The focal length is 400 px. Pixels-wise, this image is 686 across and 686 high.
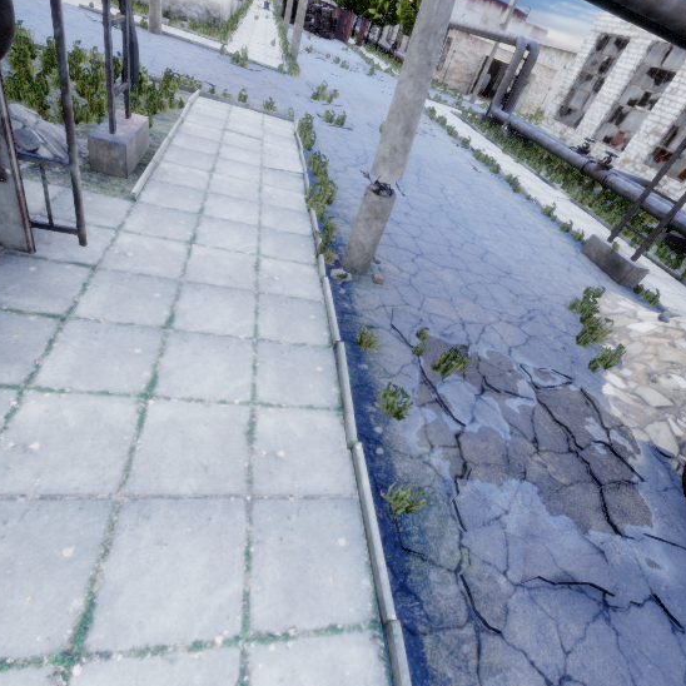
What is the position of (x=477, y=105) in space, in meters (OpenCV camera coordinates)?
(12.74, -22.50, 36.60)

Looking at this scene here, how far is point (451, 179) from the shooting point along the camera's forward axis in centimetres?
1353

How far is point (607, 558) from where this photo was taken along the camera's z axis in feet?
13.3

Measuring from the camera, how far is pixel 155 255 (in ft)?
18.4

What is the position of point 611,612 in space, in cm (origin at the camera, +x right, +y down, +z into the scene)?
(243, 243, 371)

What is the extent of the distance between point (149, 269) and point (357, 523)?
4122mm

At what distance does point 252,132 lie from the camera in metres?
10.9

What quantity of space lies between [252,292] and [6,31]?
19.7ft

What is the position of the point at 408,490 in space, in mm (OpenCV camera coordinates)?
(599, 1322, 3692)

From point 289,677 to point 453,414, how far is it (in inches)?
120

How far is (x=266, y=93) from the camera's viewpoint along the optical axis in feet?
49.5

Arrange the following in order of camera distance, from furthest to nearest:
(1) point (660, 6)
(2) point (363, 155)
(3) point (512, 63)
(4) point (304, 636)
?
(3) point (512, 63)
(2) point (363, 155)
(1) point (660, 6)
(4) point (304, 636)

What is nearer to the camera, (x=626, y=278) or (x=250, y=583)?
(x=250, y=583)

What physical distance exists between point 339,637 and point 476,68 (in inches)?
2034

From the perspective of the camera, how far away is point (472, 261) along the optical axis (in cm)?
877

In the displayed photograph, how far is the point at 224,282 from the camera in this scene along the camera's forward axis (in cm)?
562

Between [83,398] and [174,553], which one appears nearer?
[174,553]

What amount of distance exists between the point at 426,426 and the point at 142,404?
3.03m

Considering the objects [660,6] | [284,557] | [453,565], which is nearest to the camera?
[284,557]

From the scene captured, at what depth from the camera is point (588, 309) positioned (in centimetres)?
804

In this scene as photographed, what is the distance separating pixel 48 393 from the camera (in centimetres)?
368

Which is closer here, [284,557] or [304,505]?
[284,557]

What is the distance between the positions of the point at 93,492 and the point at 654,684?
4761 mm
